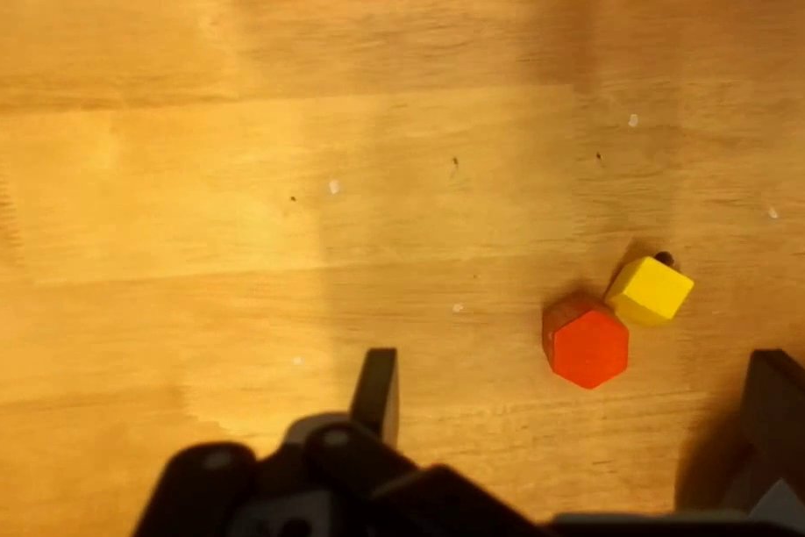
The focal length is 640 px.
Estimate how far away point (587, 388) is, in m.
0.304
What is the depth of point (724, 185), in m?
0.305
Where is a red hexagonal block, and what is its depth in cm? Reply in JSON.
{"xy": [582, 327], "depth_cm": 29.1}
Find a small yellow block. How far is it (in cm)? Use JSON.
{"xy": [648, 290], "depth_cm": 29.8}
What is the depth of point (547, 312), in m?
0.318
